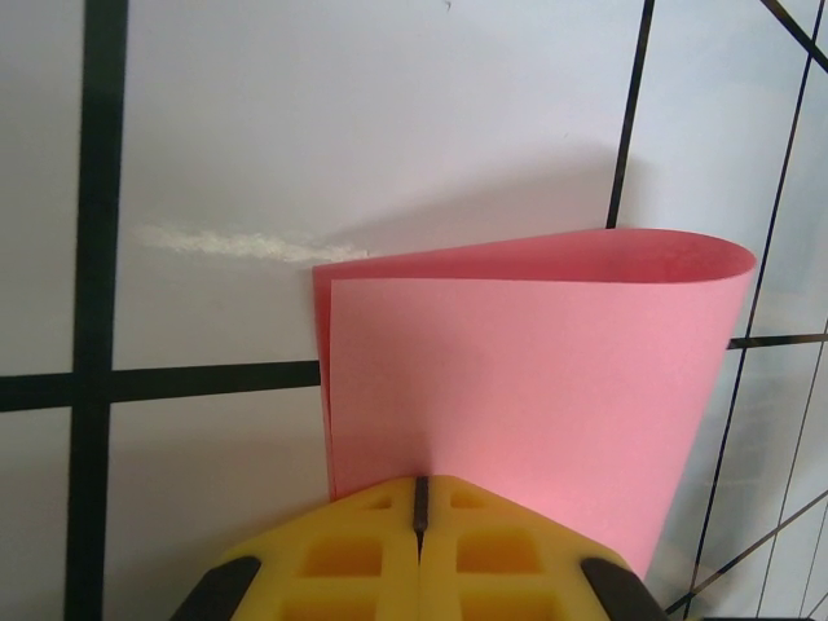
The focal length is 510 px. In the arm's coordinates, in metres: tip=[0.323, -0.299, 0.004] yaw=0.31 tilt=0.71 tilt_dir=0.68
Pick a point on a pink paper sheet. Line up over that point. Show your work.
Pink paper sheet: at (538, 369)
Where the gripper would land: (415, 497)
Error right in the picture ≈ 0.020 m
Error up in the picture ≈ 0.024 m
Picture right, in the arm's axes = (cos(yaw), sin(yaw)) = (cos(0.31), sin(0.31)) = (0.952, 0.305)
Picture up, in the arm's axes = (-sin(yaw), cos(yaw)) = (-0.305, 0.952)
Move = error right × picture right + error up × picture up = 0.020 × (0.952, 0.305) + 0.024 × (-0.305, 0.952) = (0.012, 0.029) m
New position = tip + move = (0.323, -0.299) + (0.012, 0.029) = (0.335, -0.270) m
Distance to move = √(0.012² + 0.029²) = 0.031 m
Lined up already (within 0.02 m)? 0.031 ≥ 0.02, so no
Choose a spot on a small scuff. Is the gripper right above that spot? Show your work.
Small scuff: at (205, 242)
Where the gripper would land: (415, 497)
Error right in the picture ≈ -0.034 m
Error up in the picture ≈ 0.049 m
Picture right, in the arm's axes = (cos(yaw), sin(yaw)) = (cos(0.31), sin(0.31)) = (0.952, 0.305)
Picture up, in the arm's axes = (-sin(yaw), cos(yaw)) = (-0.305, 0.952)
Move = error right × picture right + error up × picture up = -0.034 × (0.952, 0.305) + 0.049 × (-0.305, 0.952) = (-0.047, 0.036) m
New position = tip + move = (0.323, -0.299) + (-0.047, 0.036) = (0.276, -0.263) m
Distance to move = √((-0.047)² + 0.036²) = 0.059 m
Lined up (within 0.02 m)? 0.059 ≥ 0.02, so no
